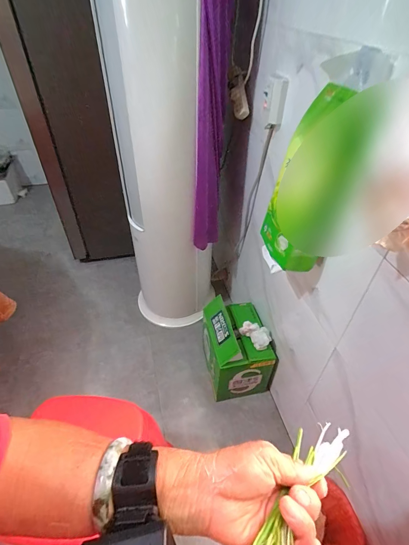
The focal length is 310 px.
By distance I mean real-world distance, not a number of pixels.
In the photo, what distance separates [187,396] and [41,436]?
108.5 centimetres

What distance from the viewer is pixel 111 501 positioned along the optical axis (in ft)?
0.81

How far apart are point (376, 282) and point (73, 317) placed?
4.479ft

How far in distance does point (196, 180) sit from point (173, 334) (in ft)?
2.35

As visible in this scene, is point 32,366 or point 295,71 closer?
point 295,71

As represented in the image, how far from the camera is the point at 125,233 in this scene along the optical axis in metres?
1.75

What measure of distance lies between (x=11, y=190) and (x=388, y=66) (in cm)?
210.2

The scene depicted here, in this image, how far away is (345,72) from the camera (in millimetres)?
580

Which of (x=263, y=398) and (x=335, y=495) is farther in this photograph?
(x=263, y=398)

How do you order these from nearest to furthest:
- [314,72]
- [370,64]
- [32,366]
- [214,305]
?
[370,64], [314,72], [214,305], [32,366]

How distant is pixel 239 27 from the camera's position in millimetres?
920

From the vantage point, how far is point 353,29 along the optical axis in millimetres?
940

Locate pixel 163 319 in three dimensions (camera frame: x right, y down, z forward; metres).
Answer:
(-0.200, 0.232, 1.518)

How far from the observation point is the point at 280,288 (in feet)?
3.69

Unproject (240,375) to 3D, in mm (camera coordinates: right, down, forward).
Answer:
(132, 379, 1133)

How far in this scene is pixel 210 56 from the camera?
2.915 ft

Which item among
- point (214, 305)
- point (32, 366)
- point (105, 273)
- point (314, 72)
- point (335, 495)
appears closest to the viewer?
point (314, 72)

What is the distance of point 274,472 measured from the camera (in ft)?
0.88

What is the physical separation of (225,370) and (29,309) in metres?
1.11

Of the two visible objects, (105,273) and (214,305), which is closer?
(214,305)

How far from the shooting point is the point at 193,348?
1.41 metres

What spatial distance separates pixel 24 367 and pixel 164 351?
60.8cm

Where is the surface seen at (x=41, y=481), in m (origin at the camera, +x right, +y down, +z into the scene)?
(-0.132, 0.169, 0.250)
